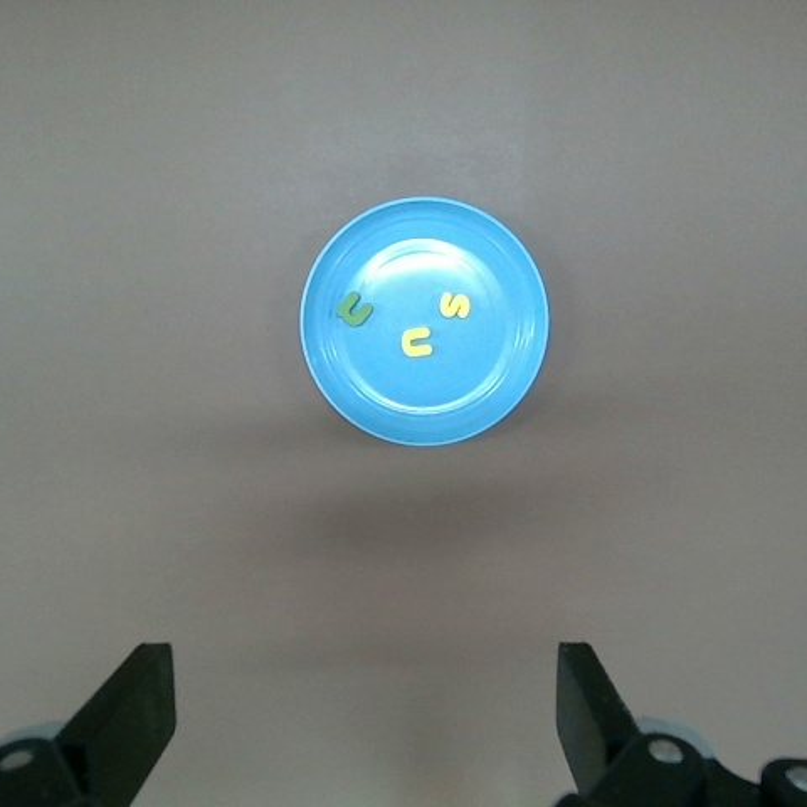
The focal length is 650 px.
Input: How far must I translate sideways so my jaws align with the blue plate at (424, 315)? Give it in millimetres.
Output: right: 23 mm
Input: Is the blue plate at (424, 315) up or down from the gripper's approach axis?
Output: up
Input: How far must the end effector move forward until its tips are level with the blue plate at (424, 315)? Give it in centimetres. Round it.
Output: 38 cm
